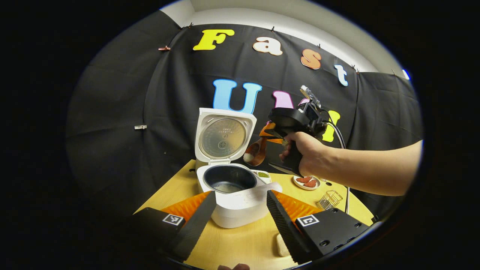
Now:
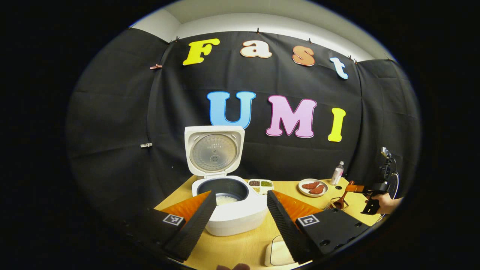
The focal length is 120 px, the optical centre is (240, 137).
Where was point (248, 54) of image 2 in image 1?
[260, 49]
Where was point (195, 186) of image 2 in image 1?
[201, 173]
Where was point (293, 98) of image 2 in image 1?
[295, 95]
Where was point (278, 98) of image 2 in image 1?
[282, 94]
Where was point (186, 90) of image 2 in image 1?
[192, 74]
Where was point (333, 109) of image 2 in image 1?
[330, 112]
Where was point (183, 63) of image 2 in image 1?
[194, 48]
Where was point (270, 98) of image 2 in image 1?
[274, 93]
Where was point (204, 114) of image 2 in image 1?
[208, 100]
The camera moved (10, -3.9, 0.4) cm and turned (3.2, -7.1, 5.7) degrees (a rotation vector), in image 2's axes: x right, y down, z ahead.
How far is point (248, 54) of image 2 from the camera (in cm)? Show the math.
Same point in image 1: (260, 49)
Lens distortion: too large to triangulate
Depth by eye ≈ 67.2 cm
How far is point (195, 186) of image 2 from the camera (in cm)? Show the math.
Same point in image 1: (201, 173)
Lens distortion: too large to triangulate
Depth by eye ≈ 44.3 cm
